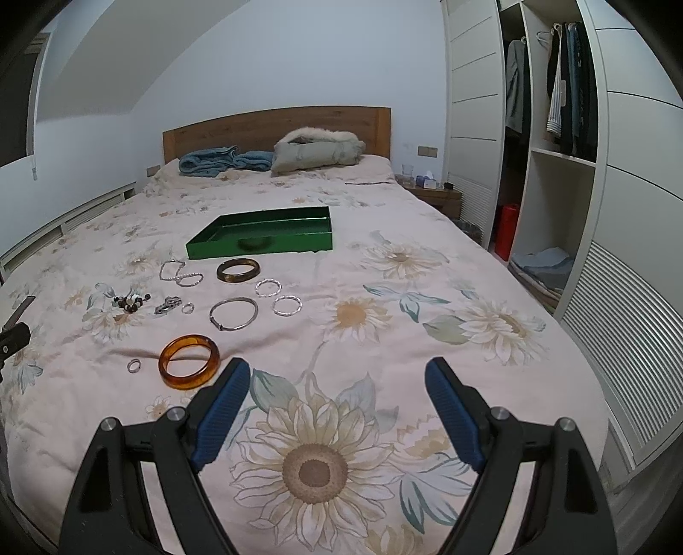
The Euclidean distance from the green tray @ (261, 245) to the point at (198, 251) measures 13 cm.
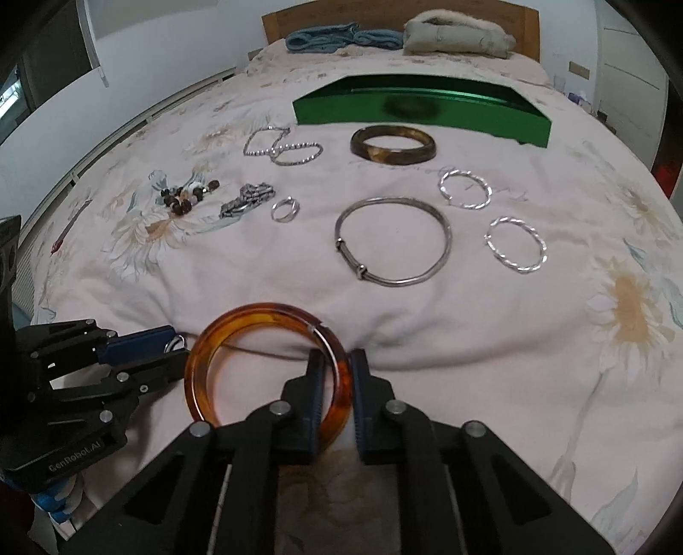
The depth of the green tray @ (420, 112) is 22 cm.
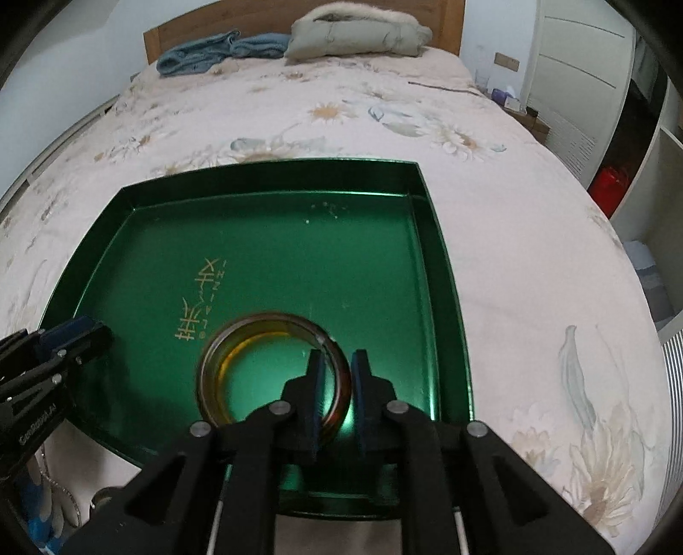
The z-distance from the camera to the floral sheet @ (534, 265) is 16 cm.
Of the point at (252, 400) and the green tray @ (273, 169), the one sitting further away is the green tray @ (273, 169).
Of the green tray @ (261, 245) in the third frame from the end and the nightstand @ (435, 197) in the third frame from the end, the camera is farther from the nightstand.
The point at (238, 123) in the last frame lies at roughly 33 cm from the camera.
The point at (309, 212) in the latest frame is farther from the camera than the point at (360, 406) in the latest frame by 11 cm.
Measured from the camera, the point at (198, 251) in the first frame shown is 47 cm away.
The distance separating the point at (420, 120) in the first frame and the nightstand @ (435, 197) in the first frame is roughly 69 cm.
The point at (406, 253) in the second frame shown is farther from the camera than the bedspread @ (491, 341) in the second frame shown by 4 cm.
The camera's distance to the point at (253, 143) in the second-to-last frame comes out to 27 cm.
